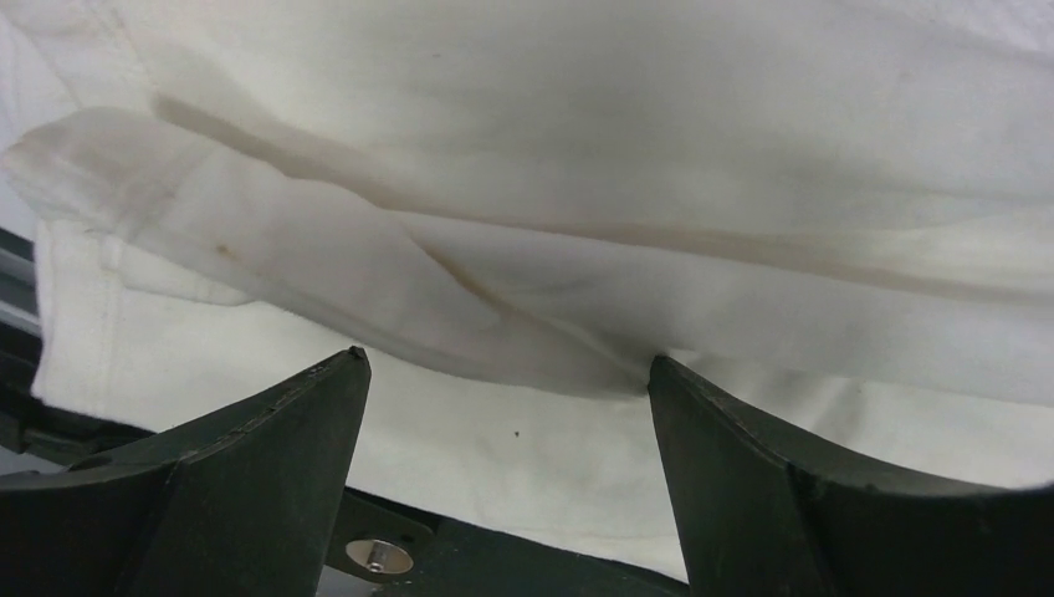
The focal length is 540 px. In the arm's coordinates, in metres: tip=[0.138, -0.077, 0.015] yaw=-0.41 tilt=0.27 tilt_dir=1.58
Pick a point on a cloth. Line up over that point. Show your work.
Cloth: pixel (722, 183)
Where the gripper would land: (508, 352)
Gap right in the image ~ 0.051 m
Gap up in the image ~ 0.051 m
Image right, in the arm's axes = (cos(yaw), sin(yaw)) = (cos(-0.41), sin(-0.41)) = (0.917, -0.399)
Image up, in the arm's axes = (-sin(yaw), cos(yaw)) = (0.399, 0.917)
Move = gap right * image right + gap up * image up = 0.051 * (0.917, -0.399) + 0.051 * (0.399, 0.917) = (0.067, 0.026) m
Goal = tip + move = (0.138, -0.077) + (0.067, 0.026) = (0.205, -0.051) m
Length of the move = sqrt(0.067**2 + 0.026**2) = 0.072 m
Already lined up (within 0.02 m)? 0.072 >= 0.02, so no
